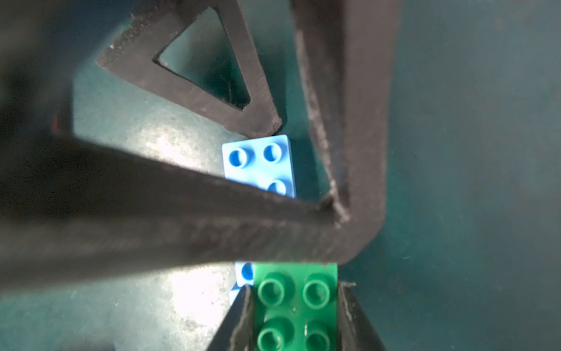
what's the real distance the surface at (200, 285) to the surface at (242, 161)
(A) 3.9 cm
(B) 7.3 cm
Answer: B
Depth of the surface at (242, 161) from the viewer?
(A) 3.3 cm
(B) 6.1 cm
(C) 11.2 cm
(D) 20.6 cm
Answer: C
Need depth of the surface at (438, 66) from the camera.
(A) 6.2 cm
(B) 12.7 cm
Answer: B
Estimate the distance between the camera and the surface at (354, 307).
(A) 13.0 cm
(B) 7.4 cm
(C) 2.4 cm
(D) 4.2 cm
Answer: B
